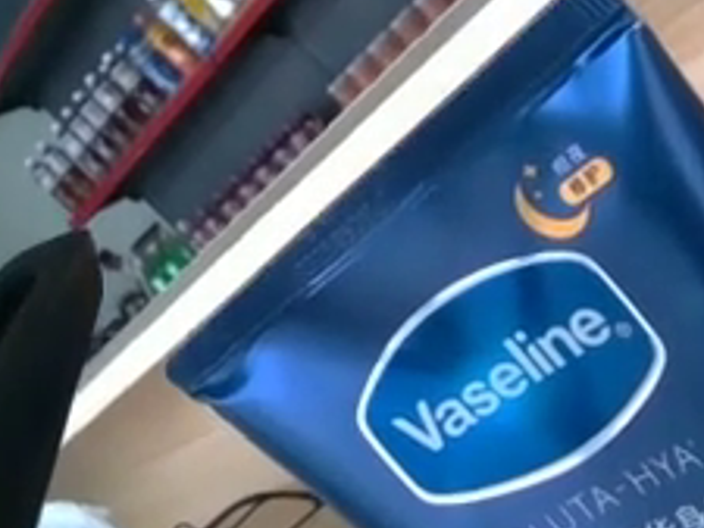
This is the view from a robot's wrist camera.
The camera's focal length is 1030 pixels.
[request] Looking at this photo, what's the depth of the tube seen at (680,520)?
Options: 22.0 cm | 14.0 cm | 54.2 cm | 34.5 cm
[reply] 14.0 cm
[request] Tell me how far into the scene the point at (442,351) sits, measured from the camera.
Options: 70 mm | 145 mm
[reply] 145 mm
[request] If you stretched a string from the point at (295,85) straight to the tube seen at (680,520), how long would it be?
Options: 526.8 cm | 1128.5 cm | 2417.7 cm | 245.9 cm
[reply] 245.9 cm
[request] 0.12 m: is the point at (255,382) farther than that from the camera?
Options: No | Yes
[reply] Yes
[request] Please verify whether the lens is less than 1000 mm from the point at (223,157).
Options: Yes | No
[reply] No
